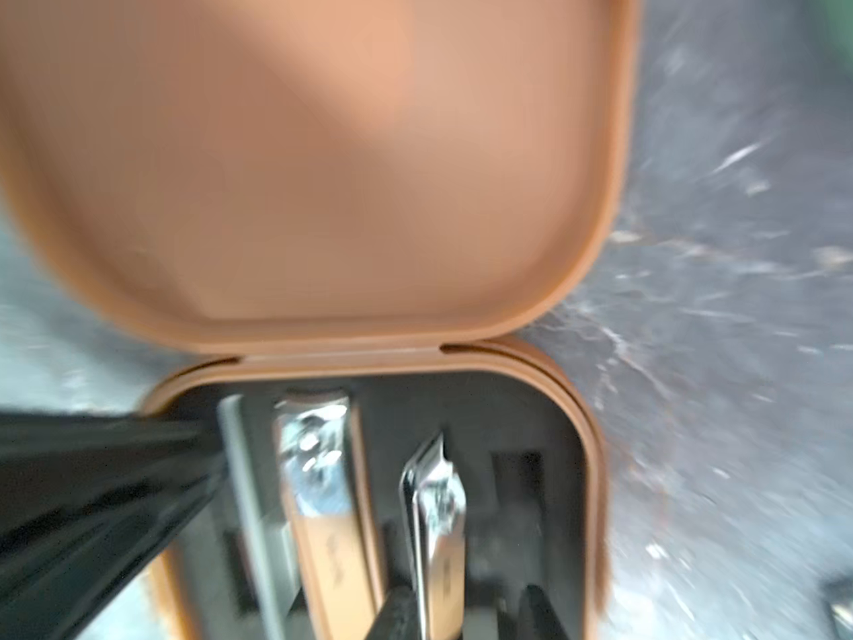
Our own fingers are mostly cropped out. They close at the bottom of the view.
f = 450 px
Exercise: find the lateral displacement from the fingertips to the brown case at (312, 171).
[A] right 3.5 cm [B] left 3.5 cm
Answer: [B] left 3.5 cm
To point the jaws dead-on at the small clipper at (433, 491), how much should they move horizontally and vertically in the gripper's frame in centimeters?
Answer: Left 1.0 cm, up 1.1 cm.
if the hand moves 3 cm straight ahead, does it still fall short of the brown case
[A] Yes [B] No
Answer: [A] Yes
